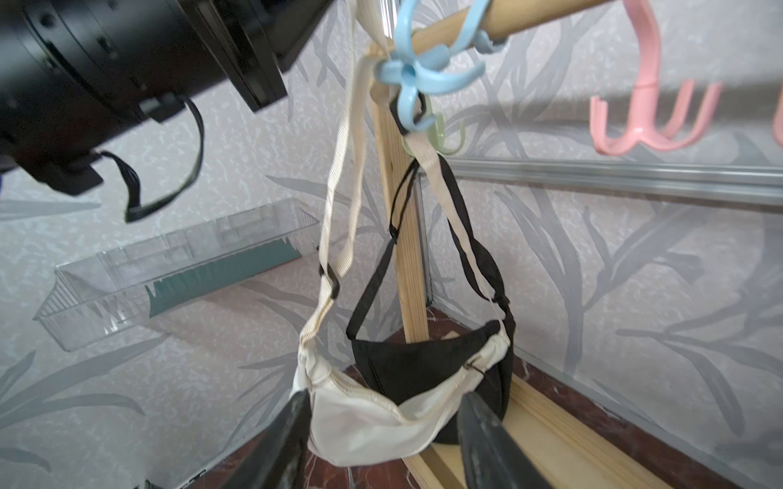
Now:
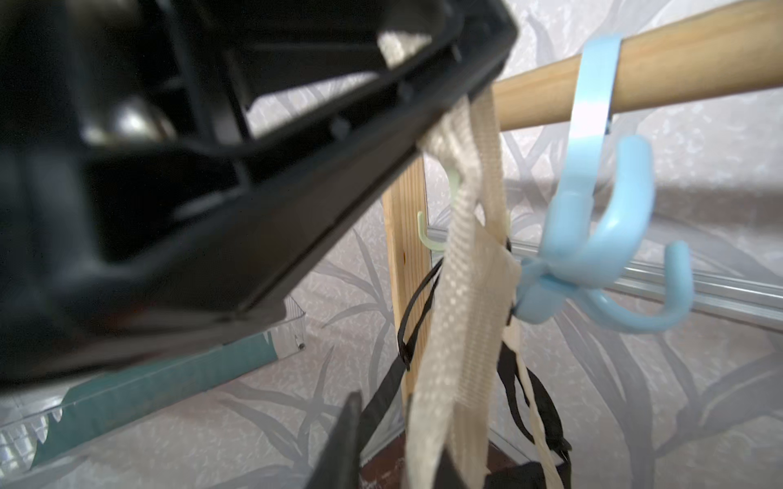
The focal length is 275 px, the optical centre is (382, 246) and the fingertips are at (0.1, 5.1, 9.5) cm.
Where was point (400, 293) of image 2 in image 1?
[390, 191]
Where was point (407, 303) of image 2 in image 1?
[394, 194]
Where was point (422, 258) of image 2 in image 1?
[404, 161]
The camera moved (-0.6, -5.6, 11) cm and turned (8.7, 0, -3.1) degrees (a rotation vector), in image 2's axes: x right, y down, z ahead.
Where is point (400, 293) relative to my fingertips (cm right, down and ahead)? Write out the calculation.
Match in image 1: (390, 191)
Lens distortion: small, but non-square pixels can throw off triangulation
Estimated depth: about 30.2 cm
Right of the camera: about 2.0 cm
Down from the camera: about 4.8 cm
Offset = (right, down, depth) - fingertips = (2.0, 4.8, 30.2) - (0.1, 5.1, 9.5) = (1.9, -0.3, 20.7) cm
Would closing now pinch that exact spot? no
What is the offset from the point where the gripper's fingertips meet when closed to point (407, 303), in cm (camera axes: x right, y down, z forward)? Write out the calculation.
Match in image 1: (394, 194)
Lens distortion: small, but non-square pixels can throw off triangulation
Estimated depth: about 30.6 cm
Right of the camera: about 2.8 cm
Down from the camera: about 5.9 cm
Offset = (right, down, depth) - fingertips = (2.8, 5.9, 30.6) - (0.1, 5.1, 9.5) = (2.7, 0.8, 21.1) cm
Would closing now pinch that exact spot? no
